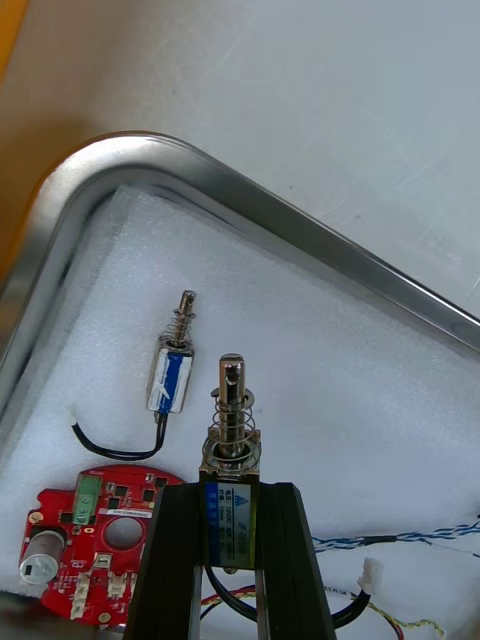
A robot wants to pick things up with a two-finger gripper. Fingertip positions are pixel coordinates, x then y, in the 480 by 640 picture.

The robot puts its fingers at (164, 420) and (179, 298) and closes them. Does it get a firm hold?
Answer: No

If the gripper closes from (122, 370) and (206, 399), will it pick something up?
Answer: Yes

